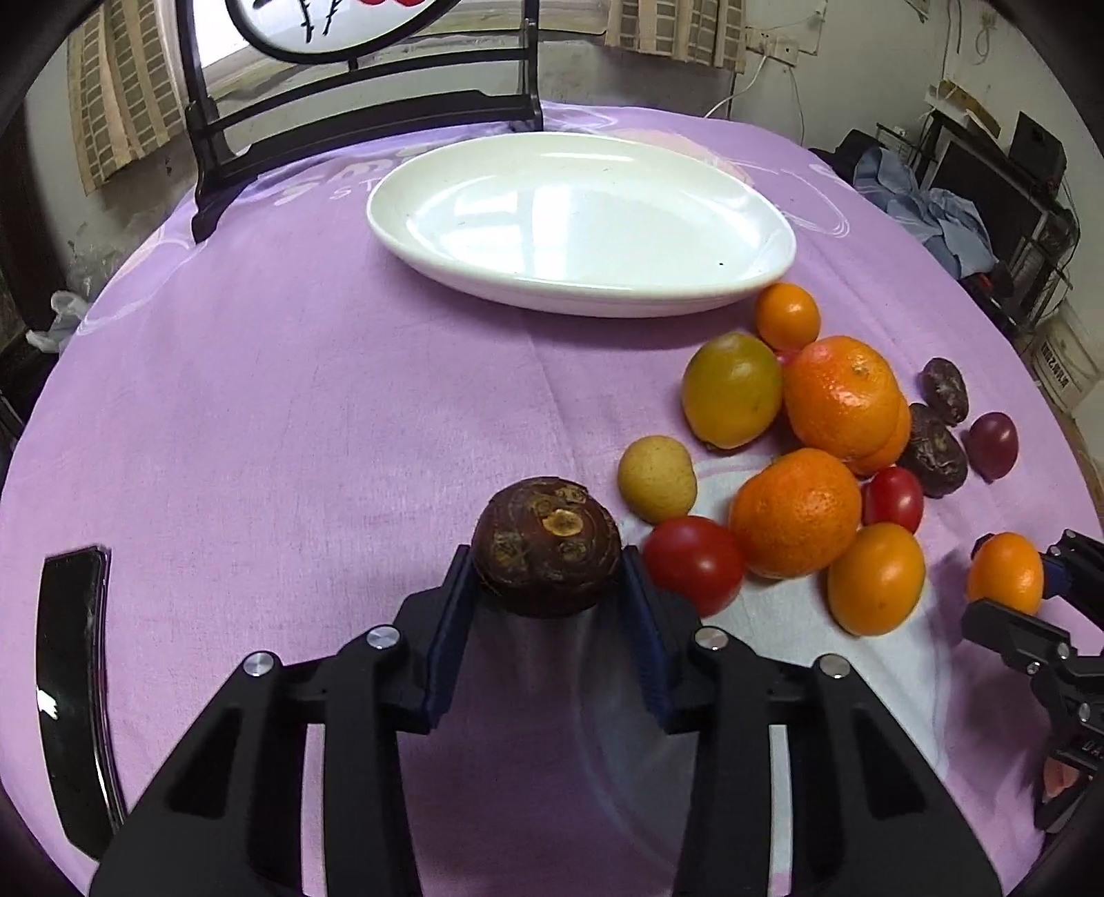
In a left-right flipped copy of this picture, which side would the dark wrinkled fruit at (546,546) be on relative to the small orange fruit at (875,584), right or left?
Right
Dragging a cursor across the photo from the left edge to the right edge, which would it pass first, the small orange fruit at (875,584) or the dark wrinkled fruit at (546,546)?
The dark wrinkled fruit
